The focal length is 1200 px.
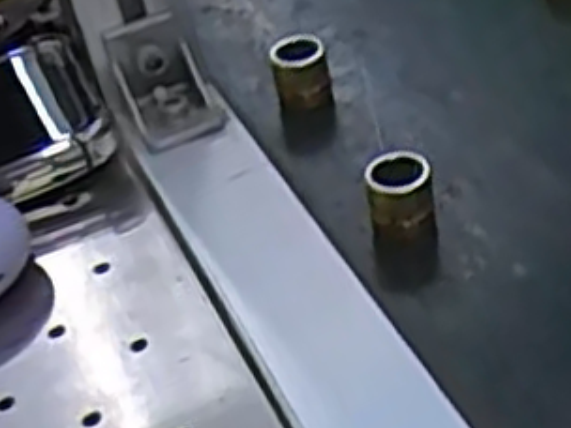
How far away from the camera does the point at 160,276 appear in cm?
38.3

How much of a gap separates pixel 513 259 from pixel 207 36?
0.184 metres

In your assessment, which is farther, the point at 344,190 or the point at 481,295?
the point at 344,190

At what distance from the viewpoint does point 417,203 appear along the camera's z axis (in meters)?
0.373

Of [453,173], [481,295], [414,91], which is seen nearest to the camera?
[481,295]

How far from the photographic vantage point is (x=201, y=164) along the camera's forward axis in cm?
42.5

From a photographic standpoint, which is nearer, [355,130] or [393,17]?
[355,130]

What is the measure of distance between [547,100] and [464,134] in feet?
0.105

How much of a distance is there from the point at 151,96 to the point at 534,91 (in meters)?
0.140

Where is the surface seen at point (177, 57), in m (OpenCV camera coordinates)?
(-0.039, -0.057, 0.438)

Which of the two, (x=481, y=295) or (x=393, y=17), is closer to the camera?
(x=481, y=295)

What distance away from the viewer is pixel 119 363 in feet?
1.163

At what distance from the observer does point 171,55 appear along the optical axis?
0.438m

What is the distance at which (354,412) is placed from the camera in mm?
324

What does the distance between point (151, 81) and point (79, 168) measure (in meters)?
0.045

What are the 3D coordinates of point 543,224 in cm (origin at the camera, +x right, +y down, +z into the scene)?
(8.1, 0.3, 37.2)

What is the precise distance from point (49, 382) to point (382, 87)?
0.167 metres

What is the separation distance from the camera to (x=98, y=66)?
450mm

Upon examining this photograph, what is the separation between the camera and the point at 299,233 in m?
0.389

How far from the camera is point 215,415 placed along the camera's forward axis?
1.092 feet

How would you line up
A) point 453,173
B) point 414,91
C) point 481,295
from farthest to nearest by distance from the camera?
point 414,91 → point 453,173 → point 481,295

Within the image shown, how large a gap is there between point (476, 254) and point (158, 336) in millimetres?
99

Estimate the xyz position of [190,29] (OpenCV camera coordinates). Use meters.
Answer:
(-0.036, -0.071, 0.466)
